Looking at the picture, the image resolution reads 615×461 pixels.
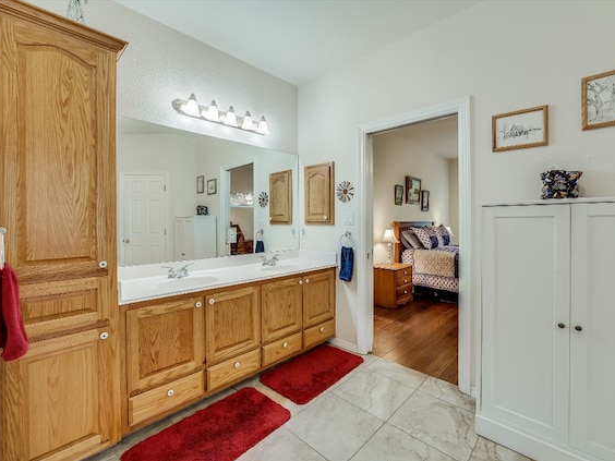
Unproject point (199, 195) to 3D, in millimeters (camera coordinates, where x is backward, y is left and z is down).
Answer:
(-2490, 946, -307)

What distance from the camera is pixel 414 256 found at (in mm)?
4475

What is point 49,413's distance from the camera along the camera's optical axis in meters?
1.35

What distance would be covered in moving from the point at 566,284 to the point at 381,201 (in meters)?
3.37

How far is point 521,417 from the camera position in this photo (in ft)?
4.89

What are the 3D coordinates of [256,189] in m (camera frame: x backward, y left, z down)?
(-2.89, 0.51, -0.43)

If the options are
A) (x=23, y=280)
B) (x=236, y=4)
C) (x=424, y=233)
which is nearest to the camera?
(x=23, y=280)

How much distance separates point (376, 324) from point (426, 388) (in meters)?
1.31

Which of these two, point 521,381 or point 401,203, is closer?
point 521,381

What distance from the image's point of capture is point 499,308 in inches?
62.0

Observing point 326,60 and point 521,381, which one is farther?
point 326,60

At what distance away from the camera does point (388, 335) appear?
120 inches

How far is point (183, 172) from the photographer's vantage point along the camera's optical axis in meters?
2.38

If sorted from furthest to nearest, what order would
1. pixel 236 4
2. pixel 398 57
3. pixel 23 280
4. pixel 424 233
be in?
pixel 424 233 > pixel 398 57 > pixel 236 4 > pixel 23 280

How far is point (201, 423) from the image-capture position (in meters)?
1.77

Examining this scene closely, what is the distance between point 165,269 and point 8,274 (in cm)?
118

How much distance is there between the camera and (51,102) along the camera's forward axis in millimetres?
1353

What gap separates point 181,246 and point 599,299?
2.66 metres

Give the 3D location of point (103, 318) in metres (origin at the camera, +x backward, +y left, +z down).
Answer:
(-1.48, 1.05, 0.46)

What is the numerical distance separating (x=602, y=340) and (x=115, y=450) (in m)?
2.58

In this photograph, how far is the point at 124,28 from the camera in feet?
6.55

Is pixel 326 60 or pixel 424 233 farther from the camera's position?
pixel 424 233

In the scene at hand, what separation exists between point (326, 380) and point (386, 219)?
124 inches
